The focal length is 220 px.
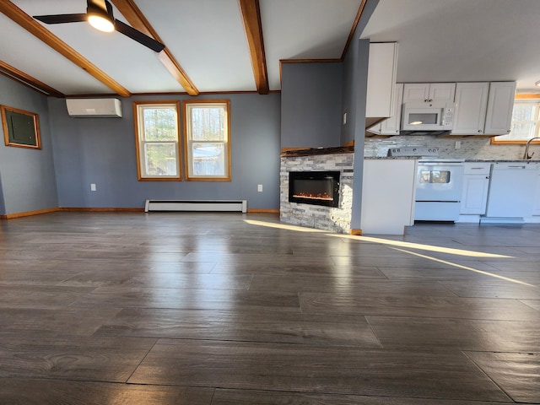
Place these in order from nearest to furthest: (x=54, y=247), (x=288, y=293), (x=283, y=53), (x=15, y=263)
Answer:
1. (x=288, y=293)
2. (x=15, y=263)
3. (x=54, y=247)
4. (x=283, y=53)

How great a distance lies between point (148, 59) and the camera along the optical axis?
2.99 metres

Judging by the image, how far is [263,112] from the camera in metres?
3.92

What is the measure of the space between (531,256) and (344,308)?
192cm

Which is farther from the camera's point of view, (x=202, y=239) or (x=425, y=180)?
(x=425, y=180)

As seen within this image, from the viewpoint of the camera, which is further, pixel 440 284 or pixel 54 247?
pixel 54 247

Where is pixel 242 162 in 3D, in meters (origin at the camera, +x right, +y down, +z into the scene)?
(-0.50, -0.73, 4.03)

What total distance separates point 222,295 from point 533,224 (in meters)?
4.48

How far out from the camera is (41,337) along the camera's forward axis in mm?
877

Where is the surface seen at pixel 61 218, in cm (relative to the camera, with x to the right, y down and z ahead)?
(-325, 24, 344)

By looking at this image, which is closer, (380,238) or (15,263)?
(15,263)

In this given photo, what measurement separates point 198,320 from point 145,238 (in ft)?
5.40

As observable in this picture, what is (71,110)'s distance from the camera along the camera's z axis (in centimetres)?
387

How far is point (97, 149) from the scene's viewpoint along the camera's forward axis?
4082mm

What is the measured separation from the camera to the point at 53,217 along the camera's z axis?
11.5ft

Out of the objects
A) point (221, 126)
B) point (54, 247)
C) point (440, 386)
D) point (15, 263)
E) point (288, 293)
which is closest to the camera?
point (440, 386)

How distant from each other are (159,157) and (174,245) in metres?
2.66

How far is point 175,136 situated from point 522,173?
543 cm

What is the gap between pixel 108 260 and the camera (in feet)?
5.55

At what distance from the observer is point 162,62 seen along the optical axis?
2.94 metres

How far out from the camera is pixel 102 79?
344 cm

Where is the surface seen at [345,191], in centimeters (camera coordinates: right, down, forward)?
(87, -13, 255)

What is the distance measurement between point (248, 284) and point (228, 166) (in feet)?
9.95
